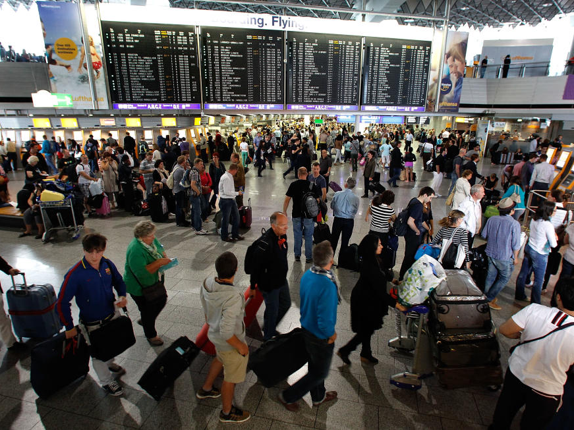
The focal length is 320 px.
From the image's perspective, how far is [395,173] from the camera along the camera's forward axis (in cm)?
1307

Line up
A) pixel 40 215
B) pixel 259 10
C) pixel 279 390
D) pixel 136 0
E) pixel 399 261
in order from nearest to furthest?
pixel 279 390, pixel 399 261, pixel 40 215, pixel 136 0, pixel 259 10

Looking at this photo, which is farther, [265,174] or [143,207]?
[265,174]

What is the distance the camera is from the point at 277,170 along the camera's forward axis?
1637 cm

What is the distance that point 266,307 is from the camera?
3620 mm

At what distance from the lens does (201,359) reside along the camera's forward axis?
12.1 ft

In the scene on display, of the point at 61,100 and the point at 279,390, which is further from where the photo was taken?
the point at 61,100

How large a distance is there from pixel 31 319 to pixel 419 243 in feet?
17.3

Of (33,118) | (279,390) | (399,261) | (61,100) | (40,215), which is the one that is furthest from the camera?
(33,118)

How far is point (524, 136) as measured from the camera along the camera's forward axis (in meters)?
21.6

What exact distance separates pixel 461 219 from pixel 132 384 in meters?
4.43

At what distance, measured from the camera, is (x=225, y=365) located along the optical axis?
2.81m

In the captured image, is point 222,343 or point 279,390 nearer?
point 222,343

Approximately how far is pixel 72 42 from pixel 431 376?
11.0m

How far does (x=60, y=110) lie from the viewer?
18.0 meters

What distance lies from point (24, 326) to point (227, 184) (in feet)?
12.8

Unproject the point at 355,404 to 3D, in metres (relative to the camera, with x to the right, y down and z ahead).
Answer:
(0.66, 1.82, 3.09)

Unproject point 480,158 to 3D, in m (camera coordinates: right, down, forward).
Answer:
(12.64, -3.70, 20.71)

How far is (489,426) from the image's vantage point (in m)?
2.74

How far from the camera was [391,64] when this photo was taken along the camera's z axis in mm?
10426

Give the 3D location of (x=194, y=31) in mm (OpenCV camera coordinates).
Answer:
(-2556, -5079, 8970)

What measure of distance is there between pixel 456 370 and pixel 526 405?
23.7 inches

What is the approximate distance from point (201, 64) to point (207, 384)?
8.73 m
